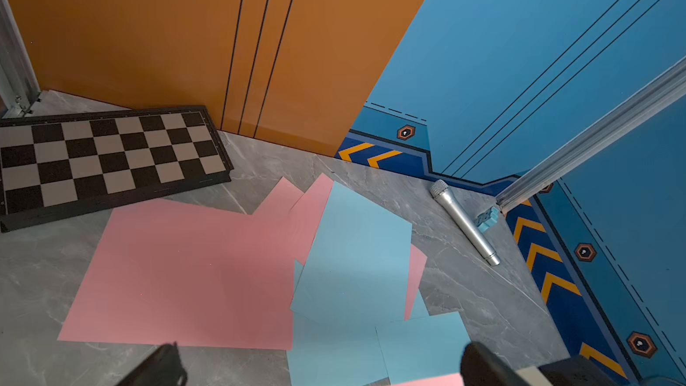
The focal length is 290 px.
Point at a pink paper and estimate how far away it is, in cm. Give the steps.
Location: (418, 257)
Edges: (412, 310), (419, 249)
Apparent span = √((419 - 412)² + (310 - 249)²) = 61 px
Real span ≈ 13.1 cm
Distance = focal length · real span / apparent span = 290 · 13.1 / 61 = 62.3 cm
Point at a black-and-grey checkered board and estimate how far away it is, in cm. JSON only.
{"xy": [83, 159], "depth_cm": 44.1}
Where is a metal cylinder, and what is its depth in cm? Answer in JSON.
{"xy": [442, 193], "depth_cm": 75.5}
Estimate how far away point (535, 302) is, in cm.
71.7
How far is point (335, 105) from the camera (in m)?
0.624
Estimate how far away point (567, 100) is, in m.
0.669
